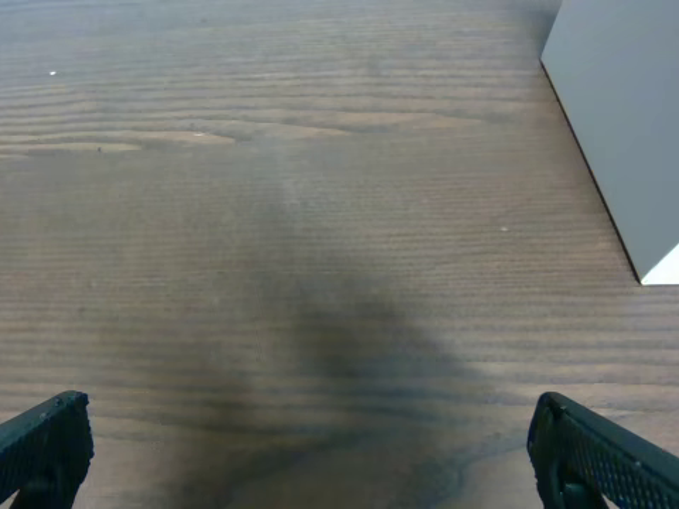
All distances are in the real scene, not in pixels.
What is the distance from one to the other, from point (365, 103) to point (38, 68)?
0.843 ft

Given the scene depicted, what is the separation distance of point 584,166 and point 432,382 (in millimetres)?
165

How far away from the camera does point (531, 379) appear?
204mm

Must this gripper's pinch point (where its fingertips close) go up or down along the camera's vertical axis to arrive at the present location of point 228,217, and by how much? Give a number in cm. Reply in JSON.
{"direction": "up", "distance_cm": 5.5}

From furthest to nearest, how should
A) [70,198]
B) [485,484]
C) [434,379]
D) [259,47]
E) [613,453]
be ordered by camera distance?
1. [259,47]
2. [70,198]
3. [434,379]
4. [485,484]
5. [613,453]

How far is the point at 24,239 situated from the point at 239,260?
126mm

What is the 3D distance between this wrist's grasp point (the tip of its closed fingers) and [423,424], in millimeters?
113

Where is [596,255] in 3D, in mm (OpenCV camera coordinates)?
(129, 0, 242)

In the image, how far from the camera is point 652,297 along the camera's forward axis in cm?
22.8

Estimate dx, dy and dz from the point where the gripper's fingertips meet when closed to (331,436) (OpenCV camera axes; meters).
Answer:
(0.005, 0.041, 0.094)

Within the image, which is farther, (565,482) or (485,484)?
(485,484)

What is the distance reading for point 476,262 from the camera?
0.781ft

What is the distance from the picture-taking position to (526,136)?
0.955 ft

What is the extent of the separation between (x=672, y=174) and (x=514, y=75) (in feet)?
0.499

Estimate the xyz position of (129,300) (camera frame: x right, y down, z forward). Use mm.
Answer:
(-106, 23, 223)

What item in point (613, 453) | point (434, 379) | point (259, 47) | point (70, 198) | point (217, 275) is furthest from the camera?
point (259, 47)

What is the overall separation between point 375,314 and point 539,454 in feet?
0.422

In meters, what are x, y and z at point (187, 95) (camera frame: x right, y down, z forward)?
(-0.108, -0.113, 0.317)

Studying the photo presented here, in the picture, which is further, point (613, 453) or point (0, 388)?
point (0, 388)

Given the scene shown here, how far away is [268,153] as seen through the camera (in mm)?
284

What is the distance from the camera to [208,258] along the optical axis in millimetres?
239

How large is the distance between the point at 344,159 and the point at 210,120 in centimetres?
9.7

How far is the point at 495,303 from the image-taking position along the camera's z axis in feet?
0.738

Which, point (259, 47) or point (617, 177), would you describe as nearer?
point (617, 177)

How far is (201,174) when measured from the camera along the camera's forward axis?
0.896 feet

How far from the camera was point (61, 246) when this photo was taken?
0.242 metres

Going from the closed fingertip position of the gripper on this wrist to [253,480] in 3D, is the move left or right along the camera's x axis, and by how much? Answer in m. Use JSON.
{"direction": "left", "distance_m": 0.025}
